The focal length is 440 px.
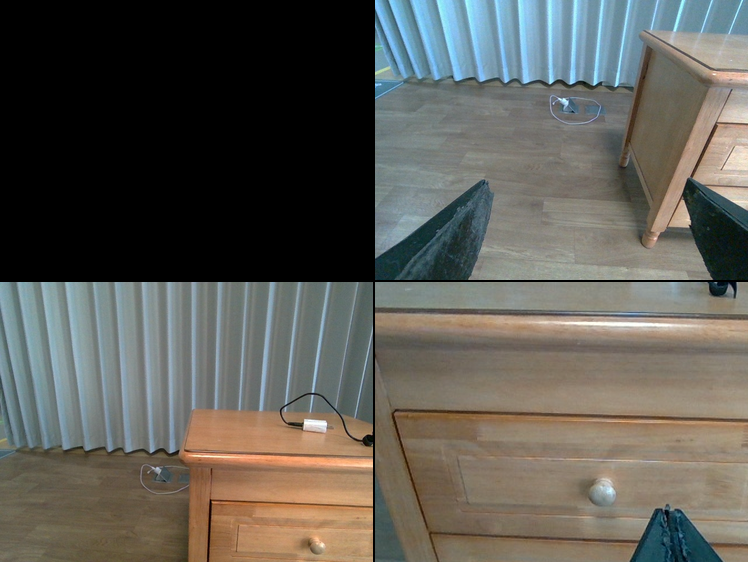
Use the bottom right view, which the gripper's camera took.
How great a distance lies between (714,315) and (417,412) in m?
0.27

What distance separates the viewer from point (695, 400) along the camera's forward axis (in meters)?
0.35

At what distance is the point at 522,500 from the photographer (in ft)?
1.45

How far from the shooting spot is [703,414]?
0.36 metres

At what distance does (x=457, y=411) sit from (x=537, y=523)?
0.14 metres

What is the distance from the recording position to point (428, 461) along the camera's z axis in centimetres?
43.4

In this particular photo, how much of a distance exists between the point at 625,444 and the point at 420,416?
0.597 ft

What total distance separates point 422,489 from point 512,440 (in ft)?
0.38

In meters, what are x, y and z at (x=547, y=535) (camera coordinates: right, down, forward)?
(-0.013, 0.118, 0.465)

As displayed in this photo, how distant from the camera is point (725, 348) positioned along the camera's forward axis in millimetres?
319

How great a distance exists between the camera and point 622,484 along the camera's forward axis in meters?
0.41

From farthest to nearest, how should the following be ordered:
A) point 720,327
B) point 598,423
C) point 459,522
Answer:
point 459,522, point 598,423, point 720,327

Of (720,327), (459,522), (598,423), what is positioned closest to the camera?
(720,327)

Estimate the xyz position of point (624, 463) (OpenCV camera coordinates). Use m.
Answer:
(0.058, 0.038, 0.400)

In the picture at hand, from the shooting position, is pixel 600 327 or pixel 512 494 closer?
pixel 600 327

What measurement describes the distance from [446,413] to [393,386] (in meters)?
0.05

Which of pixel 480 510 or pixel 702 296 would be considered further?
pixel 480 510

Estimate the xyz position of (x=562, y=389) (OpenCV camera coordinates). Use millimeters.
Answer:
(3, -27, 371)

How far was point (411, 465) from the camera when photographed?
44.1 centimetres

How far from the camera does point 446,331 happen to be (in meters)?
0.35

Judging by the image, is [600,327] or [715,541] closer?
[600,327]

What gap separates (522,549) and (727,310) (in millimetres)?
320

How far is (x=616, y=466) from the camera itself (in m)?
0.40
